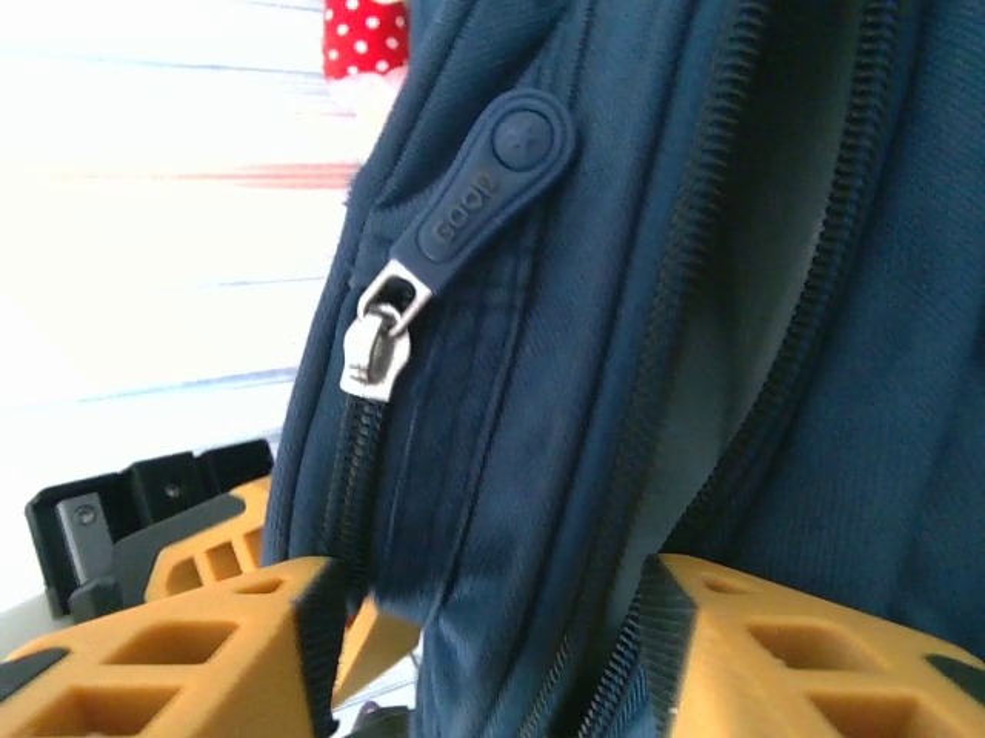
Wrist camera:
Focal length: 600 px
If arms enter from the left and right edges of the photo and the nearer arm always does the grasp, should the right arm take the bag located at x=651, y=303?
yes
Which half of the photo would a careless crop have to discard to lose the part of the bag located at x=651, y=303, right or left?
right
